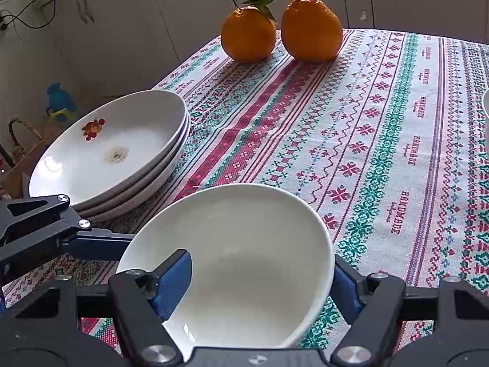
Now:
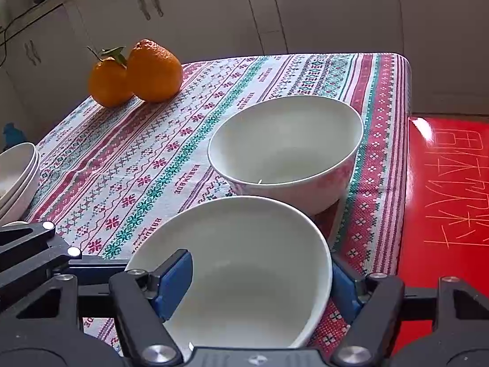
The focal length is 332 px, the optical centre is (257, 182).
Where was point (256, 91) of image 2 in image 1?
[430, 68]
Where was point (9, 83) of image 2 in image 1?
[54, 43]
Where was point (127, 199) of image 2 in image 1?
[346, 167]
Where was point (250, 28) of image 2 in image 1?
[339, 3]
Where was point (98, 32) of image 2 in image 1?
out of view
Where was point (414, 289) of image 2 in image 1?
on the gripper
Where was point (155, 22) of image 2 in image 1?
out of view
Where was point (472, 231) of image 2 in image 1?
out of view
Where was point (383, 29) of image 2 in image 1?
[470, 22]
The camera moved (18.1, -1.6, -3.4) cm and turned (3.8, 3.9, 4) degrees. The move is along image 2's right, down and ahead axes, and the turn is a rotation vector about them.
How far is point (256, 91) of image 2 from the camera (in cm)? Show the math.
Same point in image 1: (430, 68)
Lens distortion: too large to triangulate
Estimated depth ≈ 40.9 cm
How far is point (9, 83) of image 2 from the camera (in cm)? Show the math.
Same point in image 1: (54, 43)
Lens distortion: too large to triangulate
Estimated depth ≈ 151.9 cm
